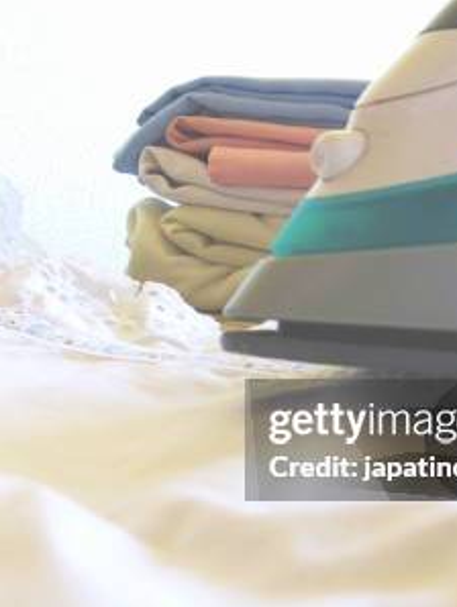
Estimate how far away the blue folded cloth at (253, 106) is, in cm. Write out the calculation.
Edge pixels: (123, 144), (365, 88)
True size ≈ 9.5 cm
Size in pixels = √((365 - 123)² + (144 - 88)²) = 248 px
Focal length ≈ 1140 px
Depth = focal length · true size / size in pixels = 1140 · 9.5 / 248 = 43.7 cm
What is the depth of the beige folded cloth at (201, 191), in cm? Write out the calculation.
Edge pixels: (138, 161), (291, 211)
True size ≈ 6.1 cm
Size in pixels = √((291 - 138)² + (211 - 161)²) = 161 px
Depth = focal length · true size / size in pixels = 1140 · 6.1 / 161 = 43.2 cm
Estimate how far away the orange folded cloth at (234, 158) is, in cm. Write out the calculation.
Edge pixels: (168, 144), (311, 157)
True size ≈ 5.3 cm
Size in pixels = √((311 - 168)² + (157 - 144)²) = 144 px
Depth = focal length · true size / size in pixels = 1140 · 5.3 / 144 = 42.0 cm
